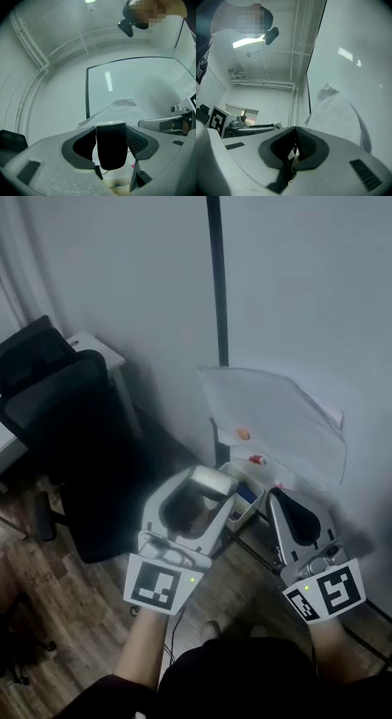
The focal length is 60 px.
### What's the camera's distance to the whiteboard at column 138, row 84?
approximately 11 inches

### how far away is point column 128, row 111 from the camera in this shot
approximately 9 inches

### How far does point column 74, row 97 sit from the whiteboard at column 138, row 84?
approximately 33 inches

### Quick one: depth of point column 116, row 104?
approximately 10 inches

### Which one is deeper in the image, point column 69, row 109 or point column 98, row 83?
point column 69, row 109

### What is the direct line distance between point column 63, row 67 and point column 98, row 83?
approximately 82 inches

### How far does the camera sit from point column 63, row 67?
approximately 70 inches

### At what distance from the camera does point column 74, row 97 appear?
approximately 35 inches

